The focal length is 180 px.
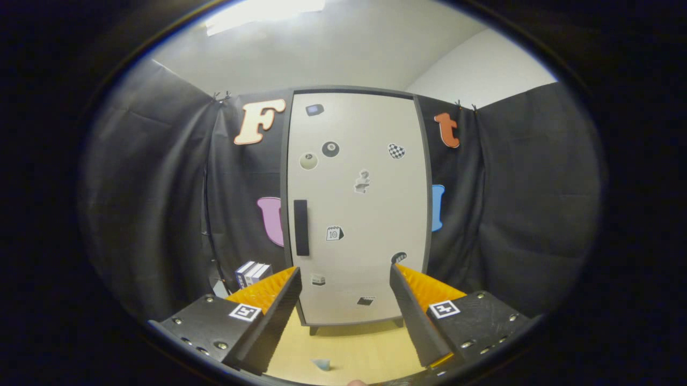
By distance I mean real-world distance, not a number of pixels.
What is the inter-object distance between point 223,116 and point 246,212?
2.384 feet

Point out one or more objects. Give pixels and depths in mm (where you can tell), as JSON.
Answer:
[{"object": "desk", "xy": [354, 348]}, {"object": "dark handle", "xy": [301, 227], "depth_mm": 392}, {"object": "box", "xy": [252, 273], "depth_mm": 586}, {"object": "cabinet", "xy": [357, 206], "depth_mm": 409}]

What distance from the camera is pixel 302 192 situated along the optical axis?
15.72 inches

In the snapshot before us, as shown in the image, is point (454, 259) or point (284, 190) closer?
point (284, 190)

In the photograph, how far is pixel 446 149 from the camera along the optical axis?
35.57 inches

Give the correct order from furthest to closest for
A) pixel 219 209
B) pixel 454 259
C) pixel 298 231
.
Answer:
pixel 454 259 > pixel 219 209 > pixel 298 231

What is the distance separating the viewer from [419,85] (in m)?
1.511

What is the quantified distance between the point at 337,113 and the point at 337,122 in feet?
0.105

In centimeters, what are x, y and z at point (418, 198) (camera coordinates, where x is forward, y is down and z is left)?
(41.8, -0.4, -17.9)

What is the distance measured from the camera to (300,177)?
398 mm

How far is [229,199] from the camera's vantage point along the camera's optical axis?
810mm

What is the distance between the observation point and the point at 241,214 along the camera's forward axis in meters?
0.819

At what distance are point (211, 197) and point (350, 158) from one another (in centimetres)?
87.7

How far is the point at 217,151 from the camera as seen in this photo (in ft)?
2.585

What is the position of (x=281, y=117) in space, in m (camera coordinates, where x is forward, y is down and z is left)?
(0.813, -0.514, 0.360)

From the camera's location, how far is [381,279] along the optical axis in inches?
16.41

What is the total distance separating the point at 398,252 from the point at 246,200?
78.7cm

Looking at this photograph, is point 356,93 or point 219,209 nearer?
point 356,93
